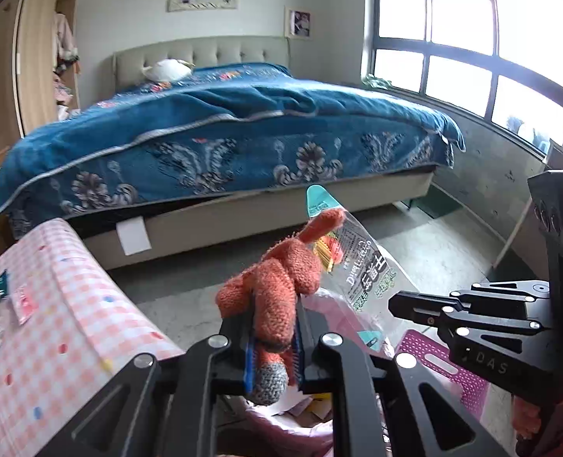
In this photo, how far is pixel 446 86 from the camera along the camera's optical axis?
129.2 centimetres

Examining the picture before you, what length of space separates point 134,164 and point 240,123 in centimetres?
26.3

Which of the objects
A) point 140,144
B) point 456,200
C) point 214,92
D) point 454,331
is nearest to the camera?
point 454,331

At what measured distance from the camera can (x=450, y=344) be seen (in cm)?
8.8

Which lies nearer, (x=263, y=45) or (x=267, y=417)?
(x=267, y=417)

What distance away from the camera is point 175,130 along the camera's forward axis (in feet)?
1.508

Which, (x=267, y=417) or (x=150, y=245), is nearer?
(x=267, y=417)

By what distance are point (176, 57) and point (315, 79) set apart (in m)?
1.514

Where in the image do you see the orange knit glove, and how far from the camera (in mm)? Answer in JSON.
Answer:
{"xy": [274, 287], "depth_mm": 88}

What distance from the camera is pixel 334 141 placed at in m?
0.649

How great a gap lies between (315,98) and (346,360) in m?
0.632

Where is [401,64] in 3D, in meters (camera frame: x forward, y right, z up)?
(1.575, 1.083, 1.474)

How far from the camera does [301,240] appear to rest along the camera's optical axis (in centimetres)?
12.3

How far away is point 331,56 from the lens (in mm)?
2131

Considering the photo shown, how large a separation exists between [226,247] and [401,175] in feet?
2.583

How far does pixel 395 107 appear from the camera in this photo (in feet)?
2.233

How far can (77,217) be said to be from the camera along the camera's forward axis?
45.4 cm

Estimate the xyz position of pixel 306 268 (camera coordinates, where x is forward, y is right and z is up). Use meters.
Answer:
(0.103, 0.011, -0.017)

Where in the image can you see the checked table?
(59, 310)
